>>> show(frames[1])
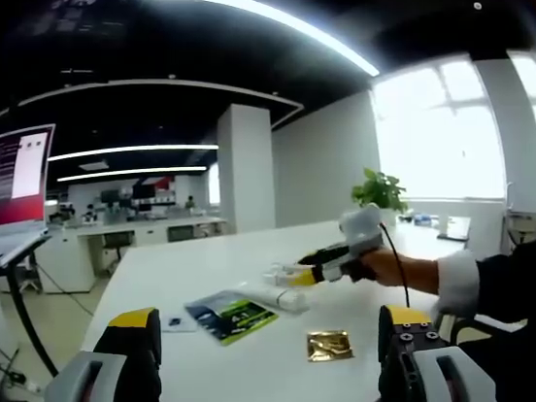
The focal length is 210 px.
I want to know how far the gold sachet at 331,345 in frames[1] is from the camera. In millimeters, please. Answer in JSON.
{"estimate_mm": 225}
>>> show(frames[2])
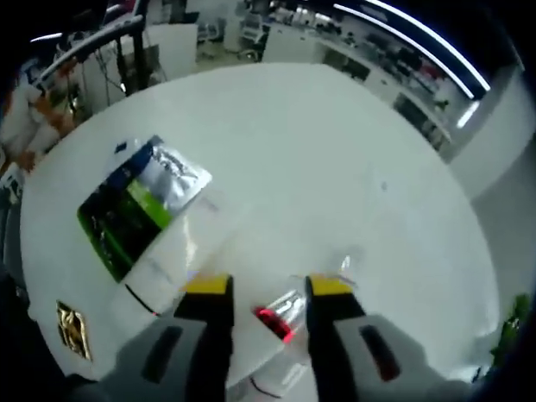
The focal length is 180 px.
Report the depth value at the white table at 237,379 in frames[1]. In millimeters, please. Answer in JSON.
{"estimate_mm": 169}
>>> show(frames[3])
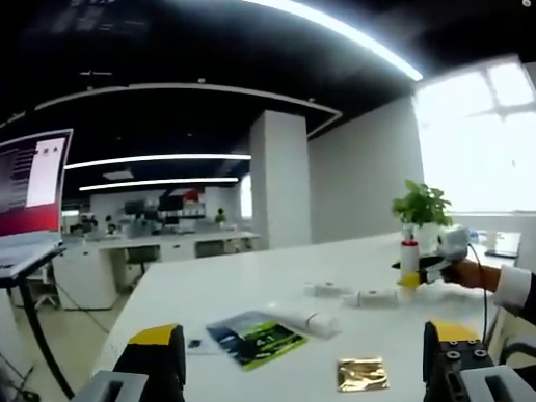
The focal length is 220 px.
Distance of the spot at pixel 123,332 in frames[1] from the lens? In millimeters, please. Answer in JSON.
{"estimate_mm": 61}
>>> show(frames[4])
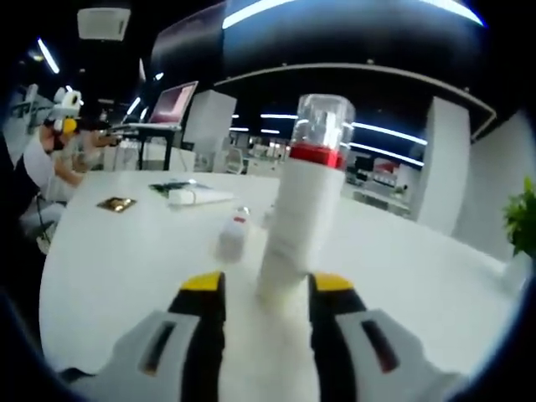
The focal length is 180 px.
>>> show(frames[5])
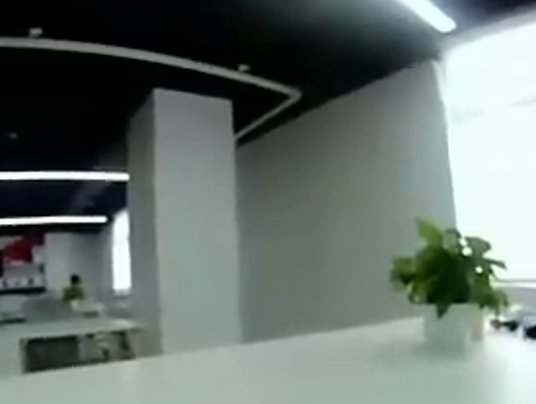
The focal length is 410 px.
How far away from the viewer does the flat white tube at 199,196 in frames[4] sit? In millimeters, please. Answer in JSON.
{"estimate_mm": 326}
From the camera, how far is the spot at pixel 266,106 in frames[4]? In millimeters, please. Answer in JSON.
{"estimate_mm": 5022}
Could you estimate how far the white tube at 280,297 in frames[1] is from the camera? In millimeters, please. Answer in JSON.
{"estimate_mm": 348}
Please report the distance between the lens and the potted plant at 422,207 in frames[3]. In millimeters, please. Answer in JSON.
{"estimate_mm": 944}
